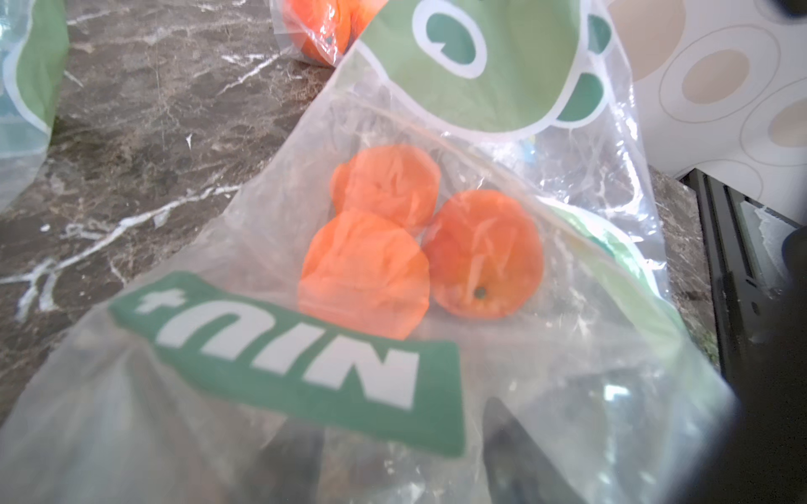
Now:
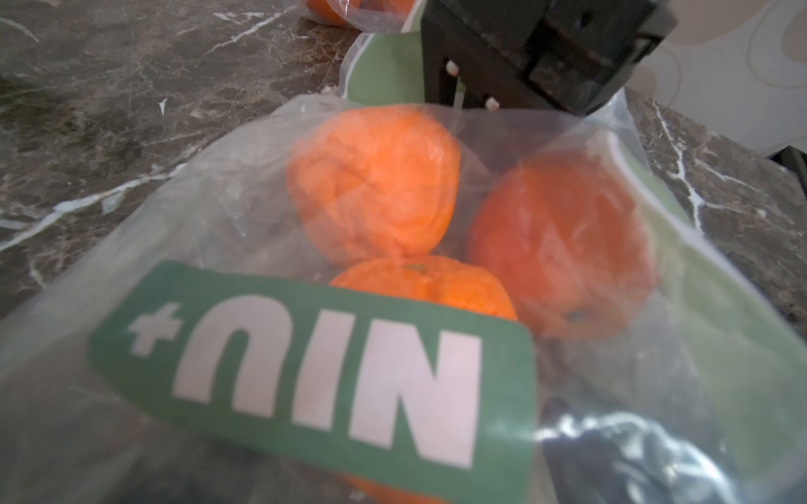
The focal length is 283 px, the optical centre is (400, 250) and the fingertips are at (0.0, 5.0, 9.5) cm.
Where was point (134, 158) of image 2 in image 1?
[172, 184]
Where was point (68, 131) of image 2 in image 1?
[119, 163]
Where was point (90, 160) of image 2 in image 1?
[140, 186]
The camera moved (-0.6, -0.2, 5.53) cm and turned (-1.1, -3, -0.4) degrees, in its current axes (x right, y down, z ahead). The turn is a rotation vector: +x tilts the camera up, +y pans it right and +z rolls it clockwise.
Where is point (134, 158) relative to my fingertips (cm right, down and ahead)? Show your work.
Same point in image 1: (172, 184)
Lens distortion: small
Without the rotation = (172, 184) rotated by (1.1, 3, 0.4) degrees = (195, 179)
Disparity in x = 195 - 134 = 61 px
Pixels from centre = 195 - 400 = -205 px
Depth = (focal length * move right - pixels from centre * move ahead) / disparity = (283 * (-0.6) - (-205) * 5.53) / 61 = (-169.8 - (-1133.65)) / 61 = 963.85 / 61 = 15.8 cm
Right of the camera: about -14.9 cm
Down from the camera: about -4.8 cm
From the fingertips = (right, down, depth) - fingertips = (-14.9, -4.8, 15.8) - (0.0, 5.0, 9.5) = (-14.9, -9.8, 6.3) cm
Between the fingers? no
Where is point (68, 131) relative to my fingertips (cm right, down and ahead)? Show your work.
Same point in image 1: (119, 163)
Lens distortion: small
Without the rotation = (119, 163) rotated by (1.1, 3, 0.4) degrees = (146, 160)
Disparity in x = 146 - 68 = 78 px
Pixels from centre = 146 - 400 = -254 px
Depth = (focal length * move right - pixels from centre * move ahead) / disparity = (283 * (-0.6) - (-254) * 5.53) / 78 = (-169.8 - (-1404.62)) / 78 = 1234.82 / 78 = 15.8 cm
Right of the camera: about -18.6 cm
Down from the camera: about -6.3 cm
From the fingertips = (right, down, depth) - fingertips = (-18.6, -6.3, 15.8) - (0.0, 5.0, 9.5) = (-18.6, -11.3, 6.3) cm
Between the fingers? no
